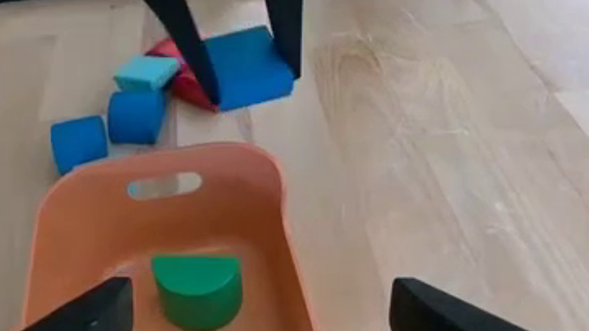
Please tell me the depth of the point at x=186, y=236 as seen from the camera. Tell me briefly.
Its depth is about 25.3 cm.

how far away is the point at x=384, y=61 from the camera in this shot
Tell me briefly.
Estimated at 38.2 cm.

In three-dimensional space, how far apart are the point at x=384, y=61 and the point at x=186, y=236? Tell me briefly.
approx 20.1 cm

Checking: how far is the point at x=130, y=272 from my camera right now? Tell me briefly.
The camera is 24.6 cm from the point at x=130, y=272.

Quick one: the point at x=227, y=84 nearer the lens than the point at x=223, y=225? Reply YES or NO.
YES

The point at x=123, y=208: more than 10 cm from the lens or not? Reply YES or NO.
YES

